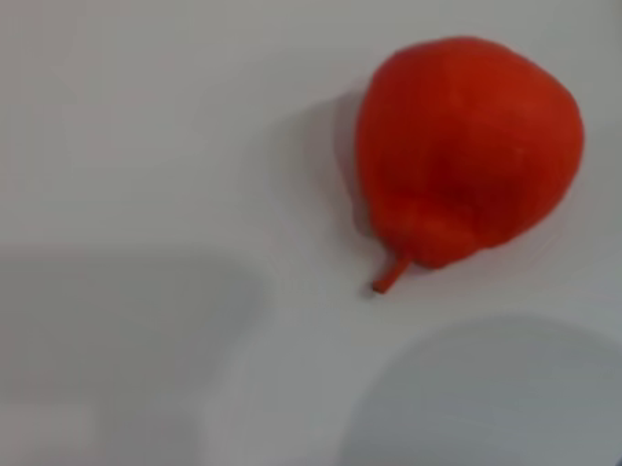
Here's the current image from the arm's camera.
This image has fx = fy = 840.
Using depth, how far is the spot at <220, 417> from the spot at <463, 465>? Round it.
9 cm
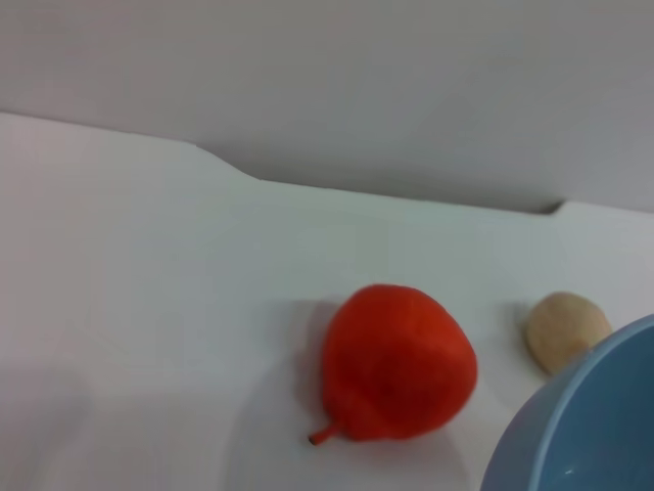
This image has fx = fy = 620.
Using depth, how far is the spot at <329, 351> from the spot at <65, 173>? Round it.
17 cm
